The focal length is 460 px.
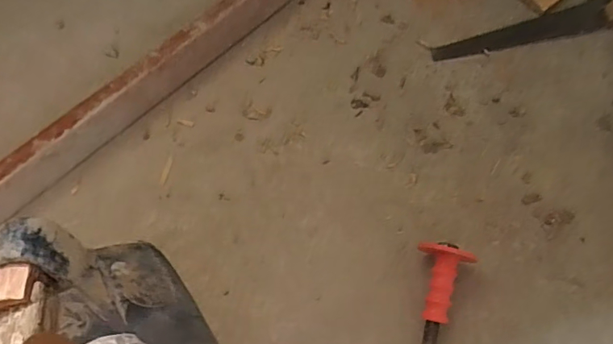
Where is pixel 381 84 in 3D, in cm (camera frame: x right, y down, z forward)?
(11.9, -13.3, 71.9)

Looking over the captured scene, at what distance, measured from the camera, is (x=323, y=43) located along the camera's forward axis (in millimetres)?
762

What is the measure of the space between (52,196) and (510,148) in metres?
0.655

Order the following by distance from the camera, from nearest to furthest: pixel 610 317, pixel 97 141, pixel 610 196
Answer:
pixel 610 317
pixel 610 196
pixel 97 141

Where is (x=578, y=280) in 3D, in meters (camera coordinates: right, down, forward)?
(0.364, 0.145, 0.567)

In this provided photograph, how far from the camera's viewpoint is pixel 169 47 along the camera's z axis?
708mm

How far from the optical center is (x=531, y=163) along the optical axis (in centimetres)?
64.0

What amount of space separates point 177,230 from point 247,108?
0.210 m

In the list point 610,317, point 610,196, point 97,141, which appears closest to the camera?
point 610,317

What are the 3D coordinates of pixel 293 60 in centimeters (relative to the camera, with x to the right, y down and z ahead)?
(-1.7, -17.3, 75.3)

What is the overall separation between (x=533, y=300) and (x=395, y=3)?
518 mm

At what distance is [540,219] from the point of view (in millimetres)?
604

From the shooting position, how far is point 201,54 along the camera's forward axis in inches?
28.84

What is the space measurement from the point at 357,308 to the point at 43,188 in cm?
45.9

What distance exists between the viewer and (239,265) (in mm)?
618

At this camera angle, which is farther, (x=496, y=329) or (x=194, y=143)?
(x=194, y=143)

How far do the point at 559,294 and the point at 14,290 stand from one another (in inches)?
23.33

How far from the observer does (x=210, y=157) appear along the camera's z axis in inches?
27.26

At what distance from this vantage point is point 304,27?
777 mm

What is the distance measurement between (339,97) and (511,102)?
0.862 ft

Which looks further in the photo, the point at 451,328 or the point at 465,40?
the point at 465,40

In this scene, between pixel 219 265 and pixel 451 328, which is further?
pixel 219 265

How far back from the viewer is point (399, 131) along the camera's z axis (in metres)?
0.679
